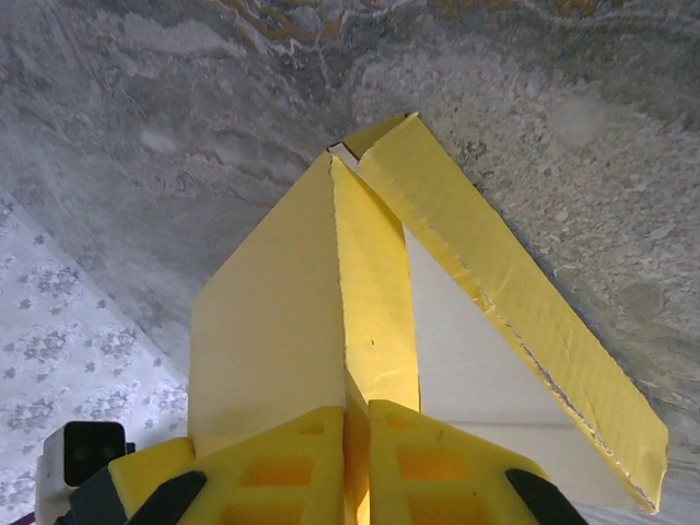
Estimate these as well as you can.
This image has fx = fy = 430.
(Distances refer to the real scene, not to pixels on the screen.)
The straight-line distance between pixel x=92, y=319 and pixel x=298, y=127 is 22.6 inches.
The z-distance from the camera to pixel x=228, y=154 is 7.6 inches.
In camera coordinates, pixel x=298, y=127 has a depth of 6.1 inches.
How much farther pixel x=155, y=47 is than pixel x=476, y=241 from the camera: 2.5 inches.
Along the camera's viewing axis, pixel x=311, y=229 is 4.5 inches out.
From the look of it, pixel x=176, y=39 is 6.4 inches from the camera.
Pixel x=92, y=319 sits 23.5 inches from the camera.
